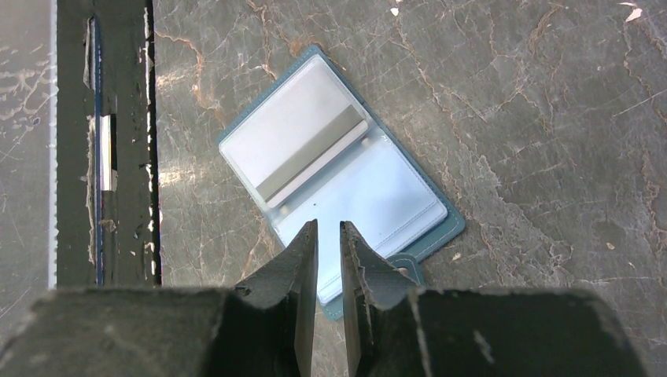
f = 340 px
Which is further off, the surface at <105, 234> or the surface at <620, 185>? the surface at <105, 234>
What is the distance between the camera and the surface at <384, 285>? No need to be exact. 8 centimeters
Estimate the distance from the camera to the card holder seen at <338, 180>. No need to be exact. 22 centimeters
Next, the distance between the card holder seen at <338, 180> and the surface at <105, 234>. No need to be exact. 22 centimeters
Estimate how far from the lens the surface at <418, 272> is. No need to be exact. 20 centimeters
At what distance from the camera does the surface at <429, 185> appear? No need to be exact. 20 centimeters
